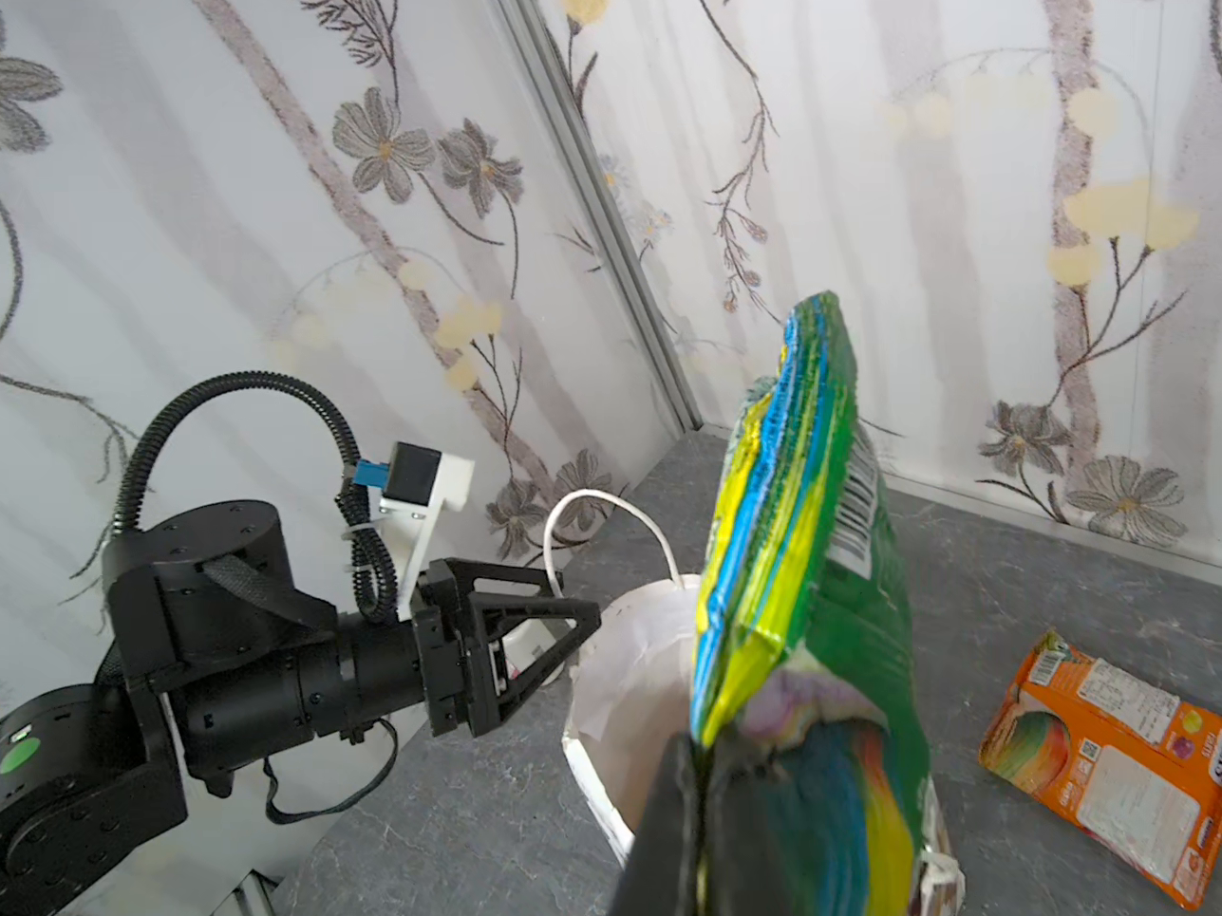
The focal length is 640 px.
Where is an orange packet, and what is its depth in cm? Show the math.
Position in the image: (1117, 753)
Edges: (1087, 832), (1153, 686)
Span in pixels = sqrt((1153 - 1087)^2 + (832 - 686)^2) = 160 px
Physical span ≈ 11.7 cm
Distance from the camera = focal length * physical span / span in pixels = 640 * 11.7 / 160 = 46.8 cm
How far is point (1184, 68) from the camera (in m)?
0.426
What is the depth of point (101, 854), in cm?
28.3
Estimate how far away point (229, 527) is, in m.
0.321
